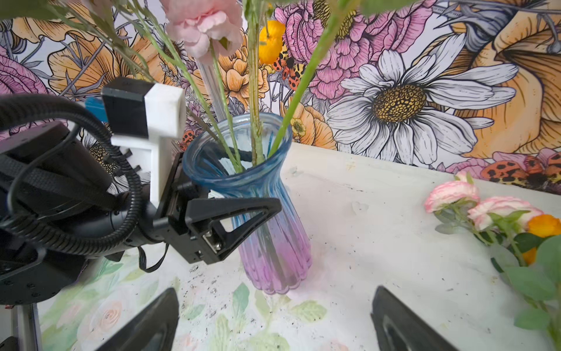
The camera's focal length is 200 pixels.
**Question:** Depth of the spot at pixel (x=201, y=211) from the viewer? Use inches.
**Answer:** About 6.3 inches.

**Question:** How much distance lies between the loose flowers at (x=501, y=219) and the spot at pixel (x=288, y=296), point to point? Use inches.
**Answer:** About 13.3 inches.

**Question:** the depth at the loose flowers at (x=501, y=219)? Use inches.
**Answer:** About 11.4 inches.

